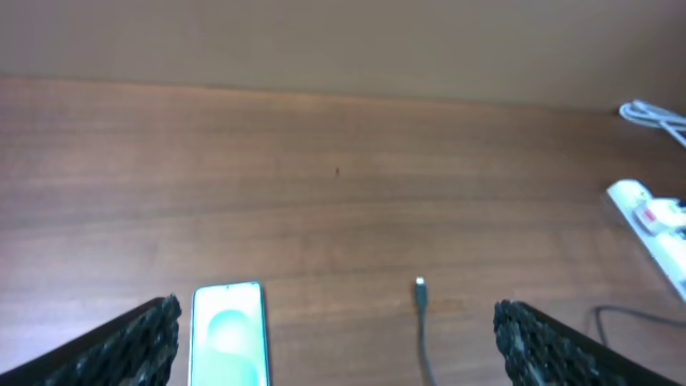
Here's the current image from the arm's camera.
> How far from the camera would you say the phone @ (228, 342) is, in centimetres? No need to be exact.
Roughly 34 cm.
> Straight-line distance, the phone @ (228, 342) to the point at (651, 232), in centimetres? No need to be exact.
That's roughly 61 cm.
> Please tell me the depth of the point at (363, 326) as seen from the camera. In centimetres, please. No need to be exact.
About 38 cm.
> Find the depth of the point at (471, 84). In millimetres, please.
I'd say 642 mm.
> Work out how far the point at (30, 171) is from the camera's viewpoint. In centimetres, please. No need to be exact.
Approximately 41 cm.
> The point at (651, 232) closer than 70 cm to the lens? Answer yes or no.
yes
